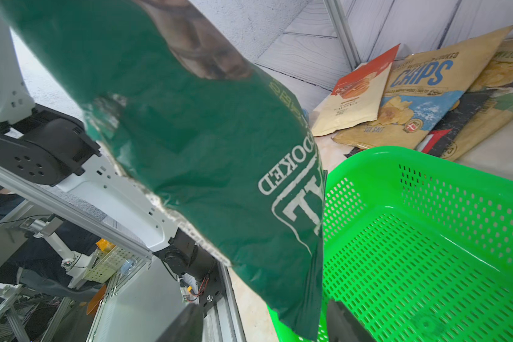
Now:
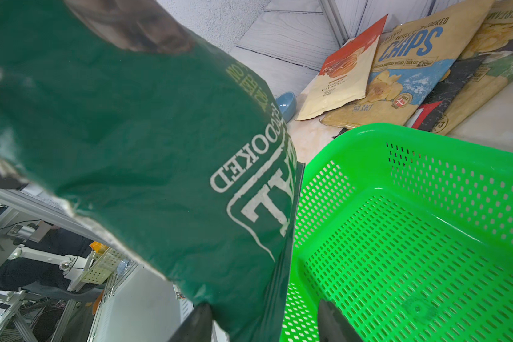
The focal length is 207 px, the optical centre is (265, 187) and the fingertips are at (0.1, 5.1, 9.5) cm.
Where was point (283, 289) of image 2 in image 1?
[318, 281]
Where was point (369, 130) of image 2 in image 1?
[383, 151]
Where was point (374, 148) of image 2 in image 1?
[387, 169]
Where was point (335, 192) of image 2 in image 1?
[347, 207]
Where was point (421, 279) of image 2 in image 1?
[429, 296]
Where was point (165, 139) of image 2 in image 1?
[226, 149]
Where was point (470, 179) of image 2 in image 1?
[479, 204]
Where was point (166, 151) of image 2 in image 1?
[227, 159]
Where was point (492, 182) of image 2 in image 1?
[500, 208]
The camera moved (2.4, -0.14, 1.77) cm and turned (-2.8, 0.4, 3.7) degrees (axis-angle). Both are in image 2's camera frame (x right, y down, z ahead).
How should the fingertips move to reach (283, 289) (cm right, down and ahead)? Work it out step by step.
Match in image 1: (318, 281)
Lens distortion: small
With the camera's turn undone = (318, 281) rotated by (2.8, -0.4, -3.7) degrees = (321, 265)
Disparity in x = 321 - 283 = 38 px
Pixels from centre = 321 - 265 = 56 px
Depth = (focal length * move right - pixels from centre * move ahead) / disparity = (207 * 2.4 - 56 * 1.77) / 38 = (496.8 - 99.12) / 38 = 397.68 / 38 = 10.5 cm
Right of the camera ~ 0.9 cm
Down from the camera ~ 4.8 cm
Offset = (right, down, depth) - fingertips = (0.9, 4.8, 10.5) - (0.1, 5.1, 9.5) = (0.8, -0.3, 1.0) cm
If I closed now, would that point be between the fingertips? maybe
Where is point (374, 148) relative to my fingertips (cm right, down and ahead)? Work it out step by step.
Match in image 1: (387, 169)
Lens distortion: small
With the camera's turn undone = (387, 169) rotated by (2.8, -0.4, -3.7) degrees = (384, 151)
Disparity in x = 384 - 374 = 10 px
Pixels from centre = 384 - 265 = 119 px
Depth = (focal length * move right - pixels from centre * move ahead) / disparity = (207 * 2.4 - 119 * 1.77) / 10 = (496.8 - 210.63) / 10 = 286.17 / 10 = 28.6 cm
Right of the camera ~ 15.2 cm
Down from the camera ~ -5.0 cm
Offset = (right, down, depth) - fingertips = (15.2, -5.0, 28.6) - (0.1, 5.1, 9.5) = (15.1, -10.1, 19.1) cm
If I closed now, would that point be between the fingertips? no
